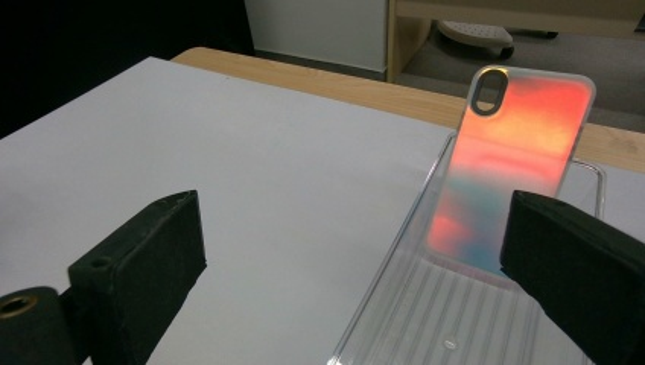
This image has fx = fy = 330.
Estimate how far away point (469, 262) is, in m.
0.241
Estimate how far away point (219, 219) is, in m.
0.312
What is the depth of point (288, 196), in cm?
32.2
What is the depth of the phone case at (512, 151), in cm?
22.8
